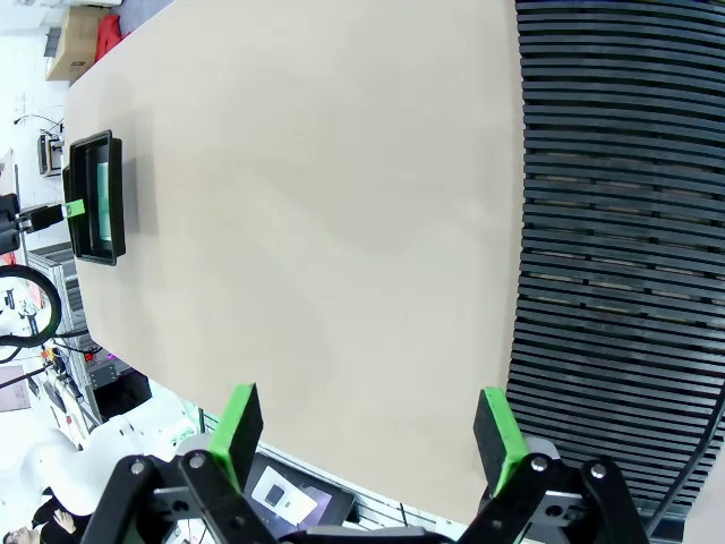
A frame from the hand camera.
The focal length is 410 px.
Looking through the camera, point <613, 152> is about 20 centimeters away.
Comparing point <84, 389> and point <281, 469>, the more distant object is point <84, 389>.
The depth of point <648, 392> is 22 centimeters.
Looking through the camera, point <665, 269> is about 20 centimeters away.
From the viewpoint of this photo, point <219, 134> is 41 centimeters away.
